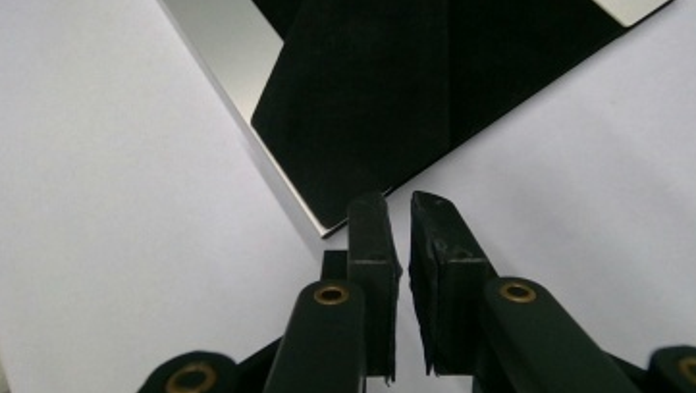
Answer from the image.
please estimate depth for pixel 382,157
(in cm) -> roughly 14.5 cm
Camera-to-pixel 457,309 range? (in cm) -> roughly 7.2 cm
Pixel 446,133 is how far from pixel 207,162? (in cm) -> roughly 8.6 cm
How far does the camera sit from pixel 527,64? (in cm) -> roughly 14.9 cm
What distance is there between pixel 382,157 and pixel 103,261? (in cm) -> roughly 10.3 cm
